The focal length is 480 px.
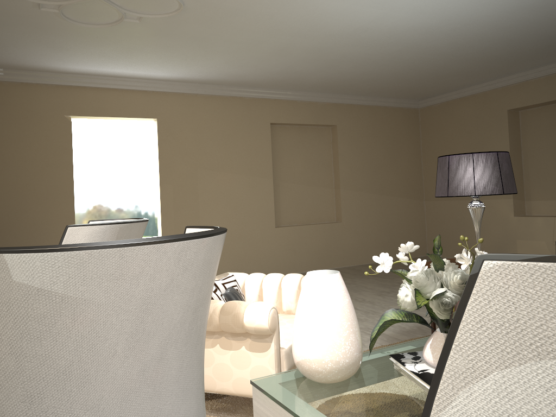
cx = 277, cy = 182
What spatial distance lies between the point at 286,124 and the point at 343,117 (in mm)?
873

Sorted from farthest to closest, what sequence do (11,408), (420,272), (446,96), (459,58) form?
1. (446,96)
2. (459,58)
3. (420,272)
4. (11,408)

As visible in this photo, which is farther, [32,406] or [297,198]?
[297,198]

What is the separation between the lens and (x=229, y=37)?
13.5ft

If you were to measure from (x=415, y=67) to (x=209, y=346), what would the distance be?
4.28m

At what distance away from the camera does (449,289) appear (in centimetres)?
162

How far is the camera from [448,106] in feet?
22.4

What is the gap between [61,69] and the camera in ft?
15.9

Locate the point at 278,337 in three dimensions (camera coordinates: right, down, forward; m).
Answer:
(0.00, 0.64, 2.00)

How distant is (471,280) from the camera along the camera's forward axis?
304mm

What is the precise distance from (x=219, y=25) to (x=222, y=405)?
2787 millimetres

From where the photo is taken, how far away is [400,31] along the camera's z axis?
4.16 metres

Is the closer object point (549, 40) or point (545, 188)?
point (549, 40)

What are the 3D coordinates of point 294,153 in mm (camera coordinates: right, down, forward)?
(214, -392, 6429)

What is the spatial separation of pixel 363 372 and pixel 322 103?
3.44 m

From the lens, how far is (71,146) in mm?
5008

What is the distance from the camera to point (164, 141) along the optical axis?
5468mm

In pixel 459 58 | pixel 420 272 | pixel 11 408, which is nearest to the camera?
pixel 11 408

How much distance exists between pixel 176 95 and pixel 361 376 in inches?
156

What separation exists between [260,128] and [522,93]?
3213 millimetres

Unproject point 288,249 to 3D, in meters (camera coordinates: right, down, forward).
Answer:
(0.14, 0.85, 6.15)

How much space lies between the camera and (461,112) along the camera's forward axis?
664cm

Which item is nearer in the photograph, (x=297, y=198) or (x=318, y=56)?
(x=318, y=56)
